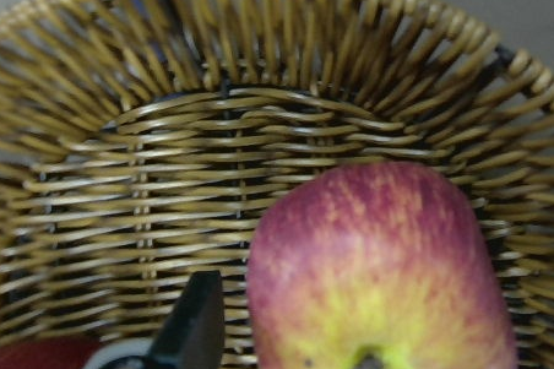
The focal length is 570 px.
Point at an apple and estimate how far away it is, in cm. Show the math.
Location: (376, 299)
Endpoints: (246, 278), (495, 278)
Size in the image = 495 - 246 = 249 px
True size ≈ 6.4 cm
Depth = focal length * true size / size in the image = 570 * 6.4 / 249 = 14.7 cm
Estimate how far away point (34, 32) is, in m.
0.151
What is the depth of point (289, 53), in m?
0.173
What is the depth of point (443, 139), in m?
0.184
